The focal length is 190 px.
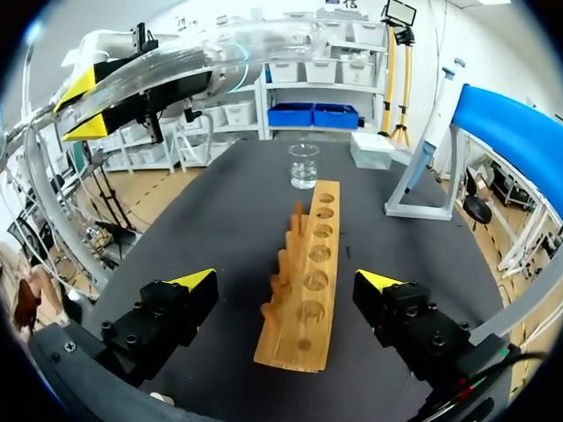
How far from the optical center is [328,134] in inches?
77.89

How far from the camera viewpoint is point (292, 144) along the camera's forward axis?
0.656 meters

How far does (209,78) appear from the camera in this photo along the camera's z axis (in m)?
0.199

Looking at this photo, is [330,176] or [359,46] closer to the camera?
[330,176]

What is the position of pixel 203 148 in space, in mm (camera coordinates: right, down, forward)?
(-917, -722, 2056)

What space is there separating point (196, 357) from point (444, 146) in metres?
2.969

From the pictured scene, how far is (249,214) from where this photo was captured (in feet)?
1.195

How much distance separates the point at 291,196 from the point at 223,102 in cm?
227.0

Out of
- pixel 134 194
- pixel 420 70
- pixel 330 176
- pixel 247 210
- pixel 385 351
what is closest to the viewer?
pixel 385 351

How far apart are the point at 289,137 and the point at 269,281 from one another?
204.8 centimetres

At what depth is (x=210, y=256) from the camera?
11.29 inches

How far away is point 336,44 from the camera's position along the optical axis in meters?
1.135

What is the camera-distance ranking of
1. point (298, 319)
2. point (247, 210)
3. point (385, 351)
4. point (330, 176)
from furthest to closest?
point (330, 176)
point (247, 210)
point (385, 351)
point (298, 319)

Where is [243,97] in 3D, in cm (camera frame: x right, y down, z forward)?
(-47.9, -138.0, 203.7)

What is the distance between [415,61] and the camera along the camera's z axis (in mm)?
1290

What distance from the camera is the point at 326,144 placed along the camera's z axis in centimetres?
63.9

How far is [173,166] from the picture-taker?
7.731 ft

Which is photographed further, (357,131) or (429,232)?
(357,131)

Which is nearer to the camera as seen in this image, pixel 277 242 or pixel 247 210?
pixel 277 242

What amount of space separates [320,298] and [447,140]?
9.366ft

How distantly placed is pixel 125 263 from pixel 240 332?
263mm

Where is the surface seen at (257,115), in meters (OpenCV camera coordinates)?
(-0.236, -0.920, 1.706)

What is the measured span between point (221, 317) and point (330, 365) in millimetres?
141
